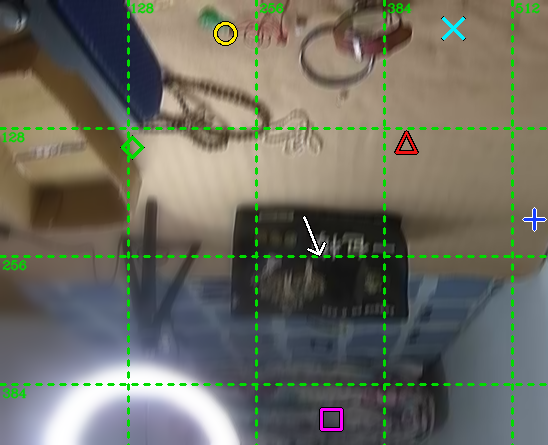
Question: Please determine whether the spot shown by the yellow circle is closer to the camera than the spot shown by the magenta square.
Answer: yes

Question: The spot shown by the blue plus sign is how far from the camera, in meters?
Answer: roughly 0.670 m

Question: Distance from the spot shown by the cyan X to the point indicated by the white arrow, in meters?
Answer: roughly 0.351 m

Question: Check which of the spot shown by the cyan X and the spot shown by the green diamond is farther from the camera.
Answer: the spot shown by the green diamond

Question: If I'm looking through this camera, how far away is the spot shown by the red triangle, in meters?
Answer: roughly 0.558 m

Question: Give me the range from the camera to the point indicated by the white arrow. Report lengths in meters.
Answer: roughly 0.669 m

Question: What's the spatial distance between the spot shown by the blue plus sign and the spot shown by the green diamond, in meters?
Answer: roughly 0.558 m

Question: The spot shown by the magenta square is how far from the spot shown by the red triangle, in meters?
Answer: roughly 0.972 m

